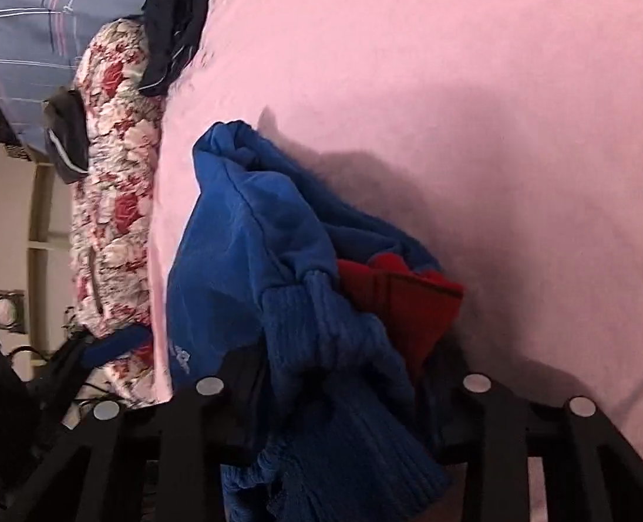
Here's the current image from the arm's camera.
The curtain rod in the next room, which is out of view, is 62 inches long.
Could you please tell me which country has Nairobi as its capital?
Nairobi is the capital of Kenya.
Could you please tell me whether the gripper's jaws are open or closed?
The jaws are open, with fabric between them.
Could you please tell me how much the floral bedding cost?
Sorry, I can't tell from the photo.
Looking at this photo, what's the depth of the spot at <471, 121>, in inches? Roughly is fine. Say it as you would aloud.
Four inches
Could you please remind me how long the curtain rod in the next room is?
The curtain rod is 62 inches long.
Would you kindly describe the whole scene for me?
A black gripper reaches over a soft pink surface towards some bunched-up fabric. Patterned bedding and dark items lie along the left side, with what looks like a shelf or frame beyond them.
